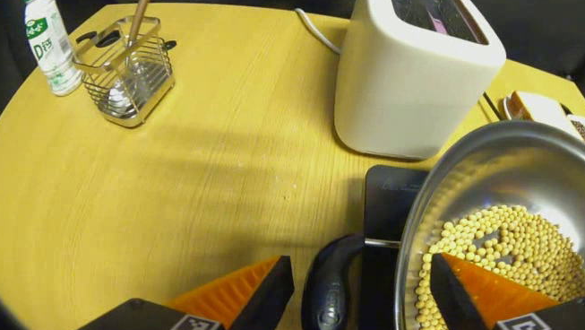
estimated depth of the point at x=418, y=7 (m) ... 0.208
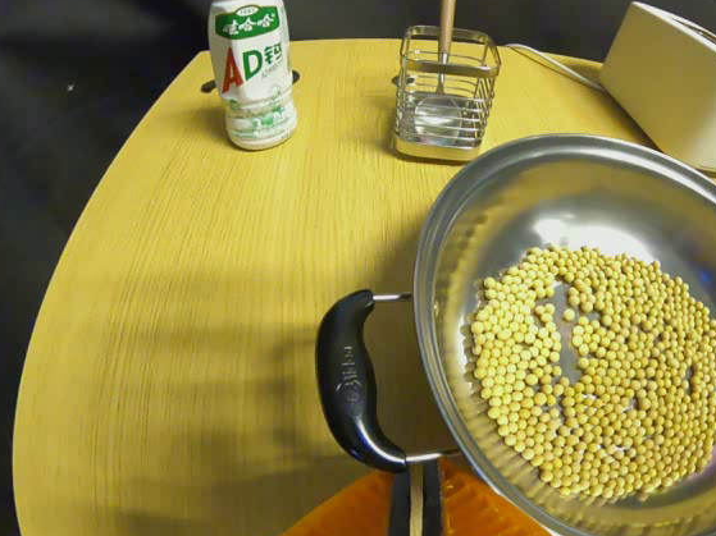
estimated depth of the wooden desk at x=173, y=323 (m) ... 0.235
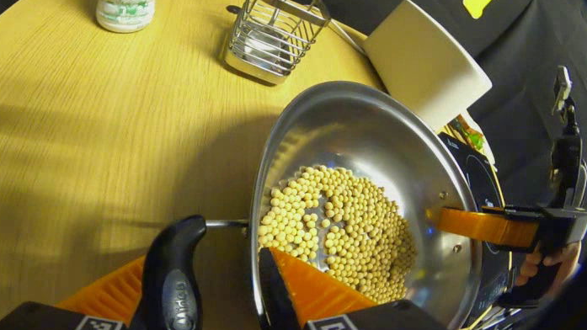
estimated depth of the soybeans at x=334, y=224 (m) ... 0.232
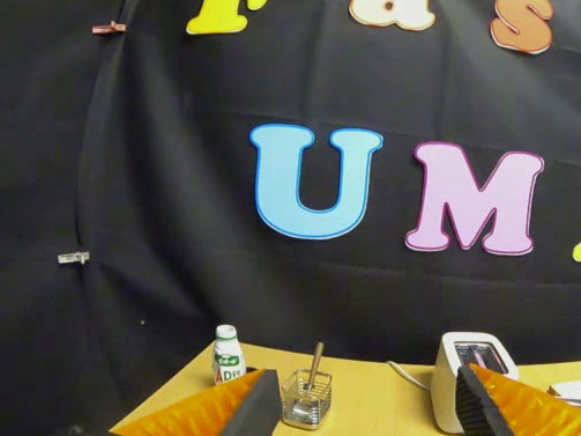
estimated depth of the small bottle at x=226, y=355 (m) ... 0.655
